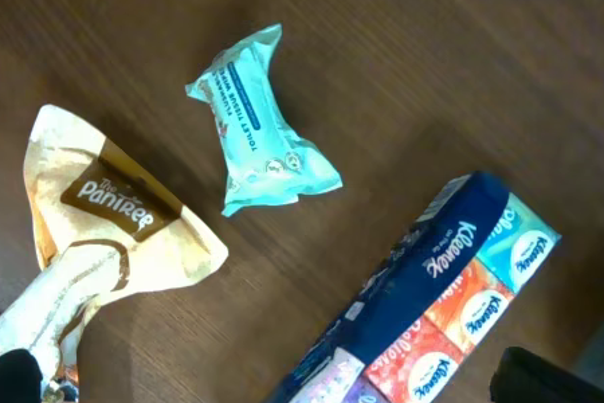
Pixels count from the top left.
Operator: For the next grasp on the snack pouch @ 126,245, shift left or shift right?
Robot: Should be left.
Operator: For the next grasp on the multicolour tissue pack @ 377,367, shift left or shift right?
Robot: Should be right.
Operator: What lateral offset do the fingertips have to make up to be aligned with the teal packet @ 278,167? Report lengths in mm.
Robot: For the teal packet @ 278,167: 3 millimeters to the left.
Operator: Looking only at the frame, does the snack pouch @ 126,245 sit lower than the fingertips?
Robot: No.
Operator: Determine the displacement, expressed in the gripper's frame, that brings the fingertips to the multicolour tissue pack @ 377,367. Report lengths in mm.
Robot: Measured from the fingertips in the end effector's frame, the multicolour tissue pack @ 377,367 lies 58 millimeters to the right, 127 millimeters down and 130 millimeters forward.
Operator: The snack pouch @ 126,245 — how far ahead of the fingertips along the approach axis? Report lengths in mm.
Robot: Estimated 165 millimeters.
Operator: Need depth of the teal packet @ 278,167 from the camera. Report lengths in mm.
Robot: Somewhere near 284 millimeters.
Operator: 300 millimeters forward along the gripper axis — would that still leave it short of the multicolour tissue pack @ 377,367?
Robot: No.
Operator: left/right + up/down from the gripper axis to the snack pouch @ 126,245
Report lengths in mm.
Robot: In the gripper frame, pointing the fingers straight at the snack pouch @ 126,245 calls for a shift of 97 millimeters to the left and 61 millimeters down.
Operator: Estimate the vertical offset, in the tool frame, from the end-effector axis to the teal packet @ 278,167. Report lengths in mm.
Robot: The up/down move of the end effector in its own frame that lines it up with the teal packet @ 278,167 is 22 millimeters down.
